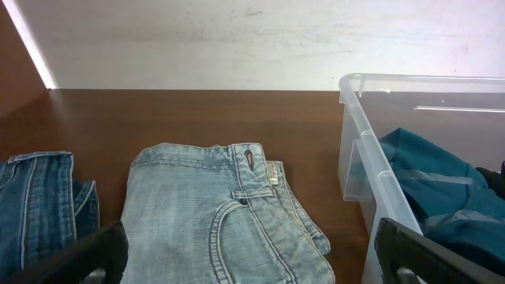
In the pointing direction, the distance still to close between the jaws and the dark garment near x=48, y=202 is 13.7 centimetres.
The lateral shift required before the jaws line up with the container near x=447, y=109 is 24.5 centimetres right.
Moving straight along its axis, the tool tip reaches the level of the container after 23.5 centimetres.
The side offset from the fingertips to the dark garment near x=48, y=202 works out to 21.2 centimetres left.
